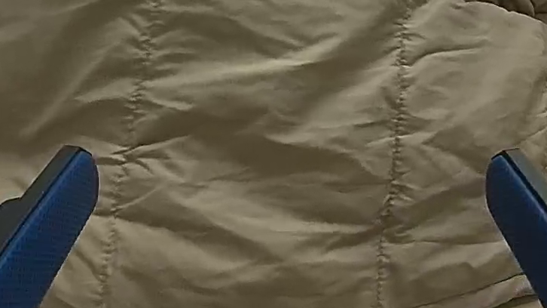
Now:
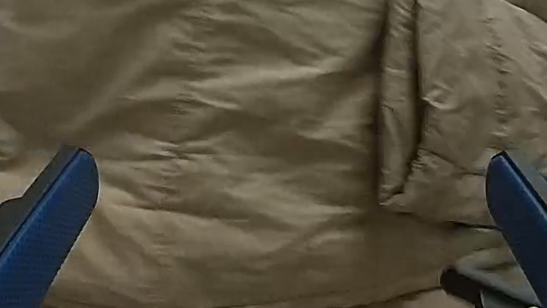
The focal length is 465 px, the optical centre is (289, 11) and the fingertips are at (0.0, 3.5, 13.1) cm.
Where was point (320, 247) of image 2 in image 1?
[298, 270]
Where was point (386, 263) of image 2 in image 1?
[389, 289]
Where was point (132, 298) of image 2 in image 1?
out of view
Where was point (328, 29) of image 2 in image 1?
[308, 13]
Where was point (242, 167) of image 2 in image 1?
[199, 174]
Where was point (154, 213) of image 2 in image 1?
[103, 219]
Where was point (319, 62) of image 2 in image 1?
[297, 52]
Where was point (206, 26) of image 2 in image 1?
[157, 19]
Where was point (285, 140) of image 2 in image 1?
[251, 144]
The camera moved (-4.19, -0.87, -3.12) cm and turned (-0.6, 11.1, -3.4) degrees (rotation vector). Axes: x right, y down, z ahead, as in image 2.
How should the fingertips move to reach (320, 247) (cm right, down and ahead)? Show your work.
Match in image 1: (298, 270)
Lens distortion: large, but it has little effect on this depth
With the camera's turn undone = (298, 270) rotated by (0.6, -11.1, 3.4) degrees = (192, 266)
Shift in x = 192 - 320 = -128 px
Pixels from centre = 192 - 289 = -97 px
Depth = (focal length × move right - pixels from centre × move ahead) / shift = (465 × (-4.19) - (-97) × (-3.12)) / (-128) = (-1948.35 - 302.64) / (-128) = -2250.99 / (-128) = 17.6 cm
Right of the camera ≈ 1.3 cm
Down from the camera ≈ 9.9 cm
From the fingertips = (right, down, depth) - fingertips = (1.3, 9.9, 17.6) - (0.0, 3.5, 13.1) = (1.3, 6.4, 4.5) cm
Between the fingers? no
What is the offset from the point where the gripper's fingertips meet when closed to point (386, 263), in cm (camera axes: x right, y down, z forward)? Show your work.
Match in image 1: (389, 289)
Lens distortion: large, but it has little effect on this depth
With the camera's turn undone = (389, 289) rotated by (0.6, -11.1, 3.4) degrees = (281, 280)
Shift in x = 281 - 386 = -105 px
Pixels from centre = 281 - 289 = -8 px
Depth = (focal length × move right - pixels from centre × move ahead) / shift = (465 × (-4.19) - (-8) × (-3.12)) / (-105) = (-1948.35 - 24.96) / (-105) = -1973.31 / (-105) = 18.8 cm
Right of the camera ≈ 4.5 cm
Down from the camera ≈ 11.5 cm
From the fingertips = (right, down, depth) - fingertips = (4.5, 11.5, 18.8) - (0.0, 3.5, 13.1) = (4.5, 8.0, 5.7) cm
Between the fingers? no
